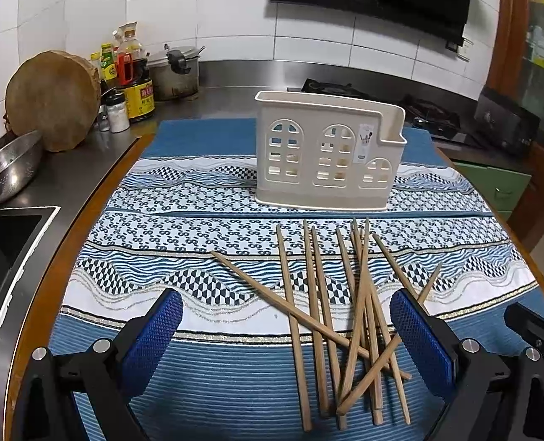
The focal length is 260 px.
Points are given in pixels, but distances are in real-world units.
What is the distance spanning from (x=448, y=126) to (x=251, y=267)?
97.7cm

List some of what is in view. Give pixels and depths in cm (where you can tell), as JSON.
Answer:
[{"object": "pot", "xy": [174, 71], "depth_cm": 70.9}, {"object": "blue patterned cloth", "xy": [208, 408], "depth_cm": 16.8}, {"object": "round wooden board", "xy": [53, 99]}, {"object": "steel colander", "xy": [6, 168]}, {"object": "cream utensil holder", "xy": [327, 153], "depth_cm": 29.8}]

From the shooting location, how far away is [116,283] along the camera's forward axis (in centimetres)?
25.1

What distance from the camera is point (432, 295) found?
0.816 feet

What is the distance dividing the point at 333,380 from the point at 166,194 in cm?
32.5

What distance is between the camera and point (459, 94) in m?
0.977

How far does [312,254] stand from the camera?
11.78 inches

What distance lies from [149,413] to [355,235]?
30.3 centimetres

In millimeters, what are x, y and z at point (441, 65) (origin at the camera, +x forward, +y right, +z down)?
(902, 826, -773)

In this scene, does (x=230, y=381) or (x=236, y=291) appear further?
(x=236, y=291)

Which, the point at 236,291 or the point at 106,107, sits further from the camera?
the point at 106,107

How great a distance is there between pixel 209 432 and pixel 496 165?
1.120 m

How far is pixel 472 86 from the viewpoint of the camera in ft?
3.099

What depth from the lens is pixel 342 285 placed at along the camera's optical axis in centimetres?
26.6

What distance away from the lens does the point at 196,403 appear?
0.559 ft

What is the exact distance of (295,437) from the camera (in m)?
0.151

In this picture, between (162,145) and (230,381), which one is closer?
(230,381)

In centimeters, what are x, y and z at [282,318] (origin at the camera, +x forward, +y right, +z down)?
(23.6, 1.0, 9.5)
